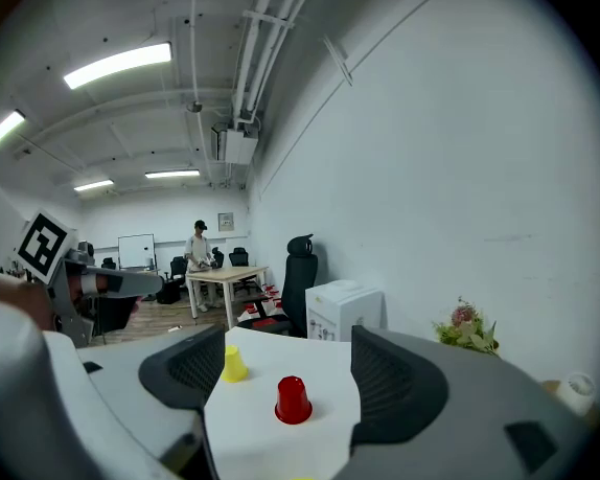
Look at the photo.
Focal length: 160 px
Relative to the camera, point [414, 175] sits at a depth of 57 centimetres.
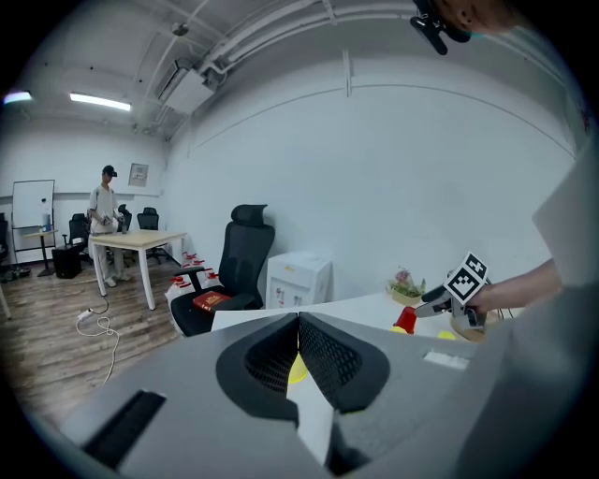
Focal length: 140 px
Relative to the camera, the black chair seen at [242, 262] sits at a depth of 98 centimetres.
